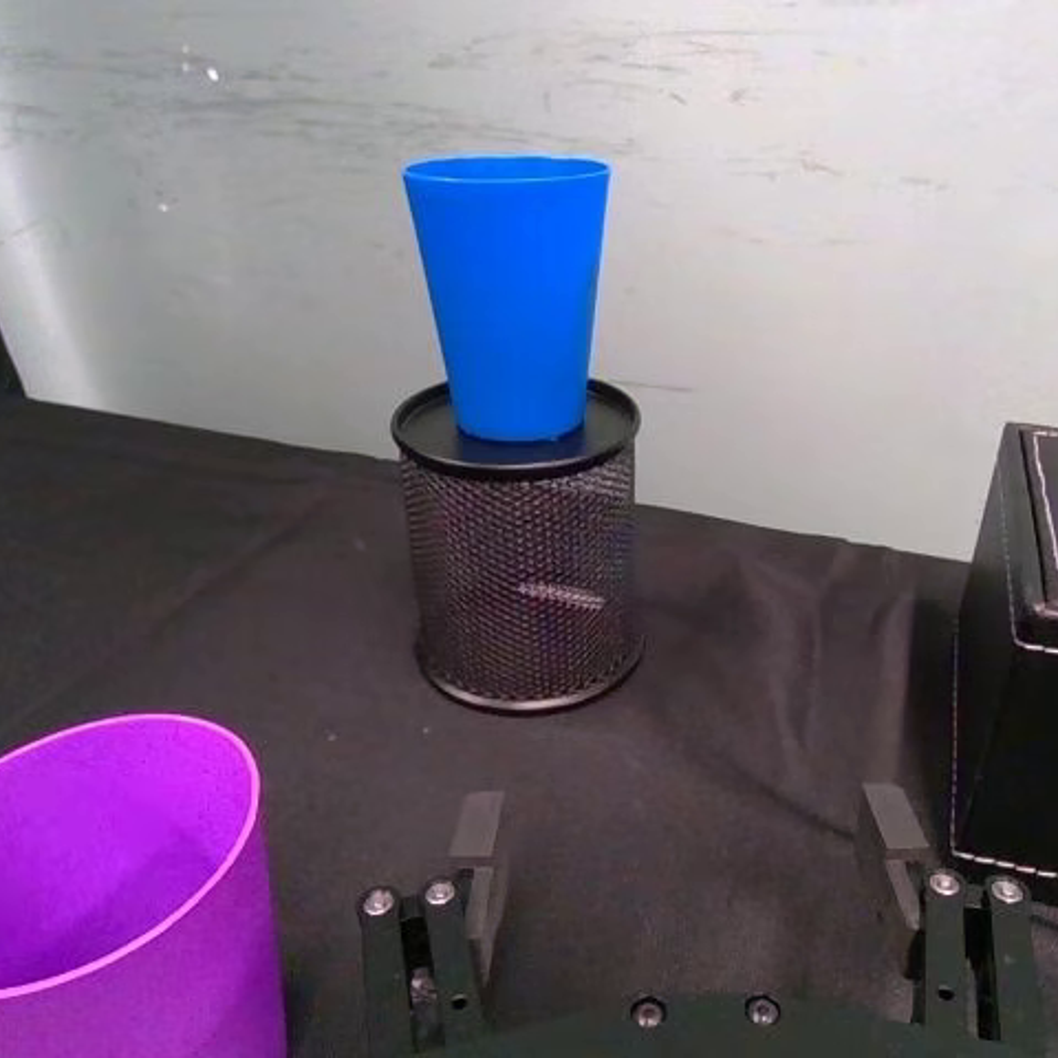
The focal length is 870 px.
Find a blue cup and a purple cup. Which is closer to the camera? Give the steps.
Blue cup: pixel (505, 225), depth ≈ 24.2 cm
Purple cup: pixel (95, 904), depth ≈ 19.1 cm
Depths: 19.1 < 24.2
Closer: purple cup
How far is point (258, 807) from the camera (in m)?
0.164
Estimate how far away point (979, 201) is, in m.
0.602
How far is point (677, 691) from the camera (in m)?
0.322
